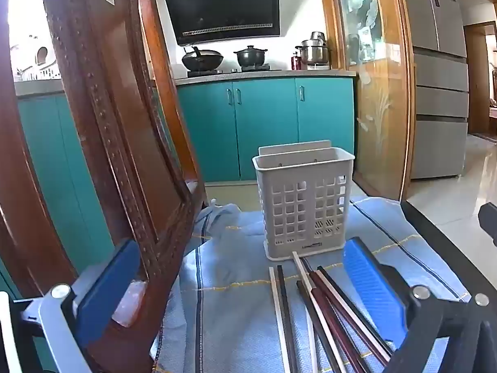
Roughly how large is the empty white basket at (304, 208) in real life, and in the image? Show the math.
True size ≈ 18.7 cm
Opposite edges: (301, 143), (314, 254)
Apparent size = sqrt((314 - 301)^2 + (254 - 143)^2) = 112 px
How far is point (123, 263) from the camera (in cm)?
9.2
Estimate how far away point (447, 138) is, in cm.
143.2
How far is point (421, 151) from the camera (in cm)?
149.1
